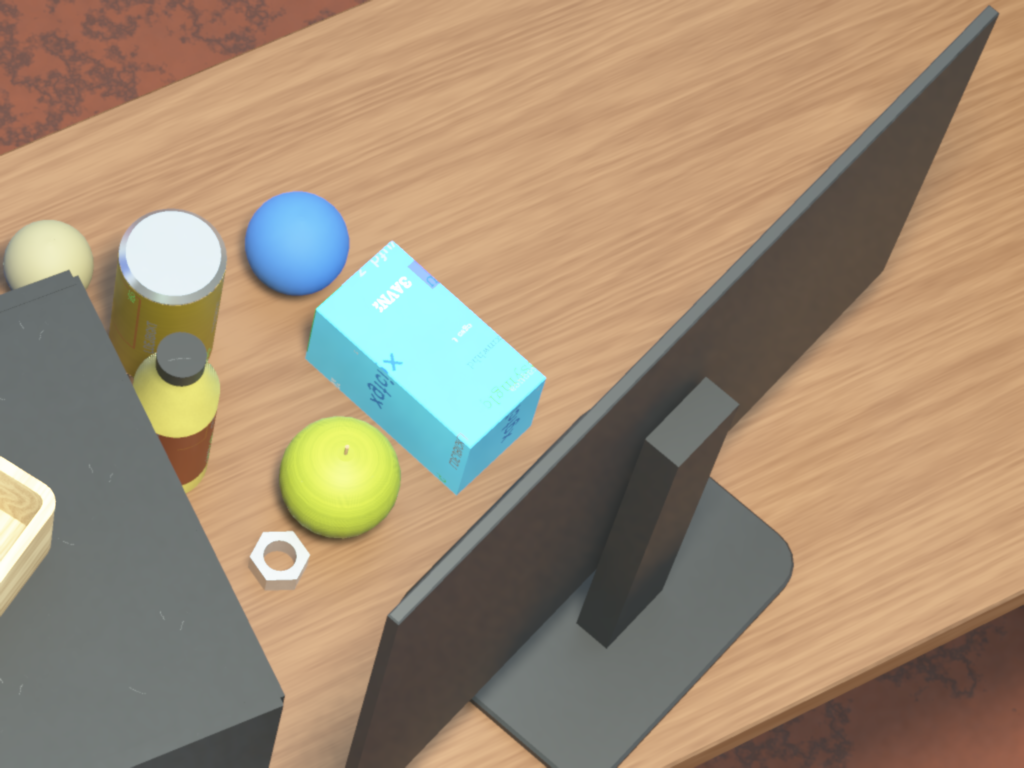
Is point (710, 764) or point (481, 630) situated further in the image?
point (710, 764)

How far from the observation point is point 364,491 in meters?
2.765

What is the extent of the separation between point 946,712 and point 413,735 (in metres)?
0.966

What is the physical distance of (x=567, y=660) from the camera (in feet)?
9.156

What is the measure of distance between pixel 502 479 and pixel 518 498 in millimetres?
457

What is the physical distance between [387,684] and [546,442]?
45.2cm

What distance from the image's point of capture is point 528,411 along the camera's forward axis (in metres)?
2.832

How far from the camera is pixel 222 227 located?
2901 mm

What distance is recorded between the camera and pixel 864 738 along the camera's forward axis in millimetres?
3475

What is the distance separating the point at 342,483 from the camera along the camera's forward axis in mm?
2761

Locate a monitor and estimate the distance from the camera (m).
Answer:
(617, 497), 2.627 m

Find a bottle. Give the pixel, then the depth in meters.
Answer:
(181, 403), 2.710 meters

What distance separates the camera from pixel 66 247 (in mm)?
2818

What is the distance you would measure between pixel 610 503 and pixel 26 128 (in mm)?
1117

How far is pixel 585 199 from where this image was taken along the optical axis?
115.97 inches

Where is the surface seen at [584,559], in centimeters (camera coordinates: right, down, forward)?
(4.3, 10.4, 267.9)

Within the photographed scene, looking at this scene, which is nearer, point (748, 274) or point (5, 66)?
point (748, 274)

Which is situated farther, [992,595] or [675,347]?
[992,595]

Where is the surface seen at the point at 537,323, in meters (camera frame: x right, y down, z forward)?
(0.016, -0.039, 2.901)
